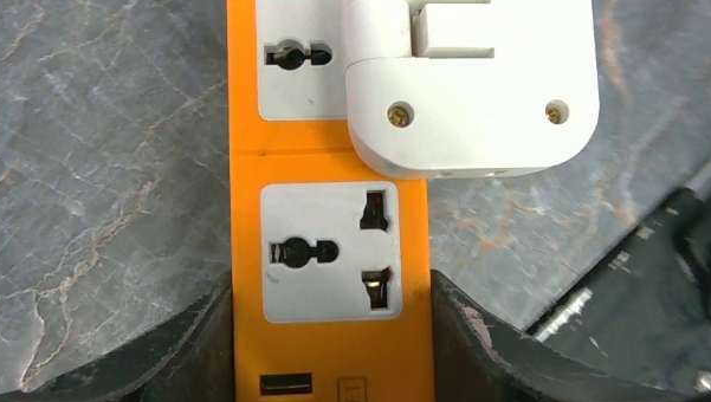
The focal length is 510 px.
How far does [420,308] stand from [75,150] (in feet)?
0.434

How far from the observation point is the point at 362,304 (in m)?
0.121

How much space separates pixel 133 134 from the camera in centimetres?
18.1

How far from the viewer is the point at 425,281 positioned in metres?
0.123

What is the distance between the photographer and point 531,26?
0.118 metres

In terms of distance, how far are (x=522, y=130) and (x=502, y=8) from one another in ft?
0.091

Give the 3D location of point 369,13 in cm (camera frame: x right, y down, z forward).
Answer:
(0.3, -4.1, 11.4)

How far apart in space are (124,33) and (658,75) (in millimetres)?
240

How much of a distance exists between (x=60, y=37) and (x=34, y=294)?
9.0 cm

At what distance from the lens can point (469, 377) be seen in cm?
9.6

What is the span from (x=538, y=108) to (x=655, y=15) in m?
0.186

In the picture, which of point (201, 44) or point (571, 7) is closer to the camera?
point (571, 7)

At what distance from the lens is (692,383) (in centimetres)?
24.6

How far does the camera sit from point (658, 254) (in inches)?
9.71

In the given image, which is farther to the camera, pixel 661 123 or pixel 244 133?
pixel 661 123

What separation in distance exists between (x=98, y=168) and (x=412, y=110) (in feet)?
0.397

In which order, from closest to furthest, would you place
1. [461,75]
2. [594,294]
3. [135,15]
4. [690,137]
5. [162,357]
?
1. [162,357]
2. [461,75]
3. [135,15]
4. [594,294]
5. [690,137]

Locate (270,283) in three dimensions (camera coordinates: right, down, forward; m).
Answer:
(-0.020, 0.019, 0.119)

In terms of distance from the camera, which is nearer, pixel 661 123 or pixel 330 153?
pixel 330 153

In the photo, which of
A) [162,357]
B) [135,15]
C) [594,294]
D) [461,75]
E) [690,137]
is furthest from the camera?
[690,137]

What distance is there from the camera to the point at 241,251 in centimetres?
12.0

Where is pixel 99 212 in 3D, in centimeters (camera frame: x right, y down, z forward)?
(-9.0, 0.4, 17.7)

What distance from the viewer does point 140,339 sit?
93mm
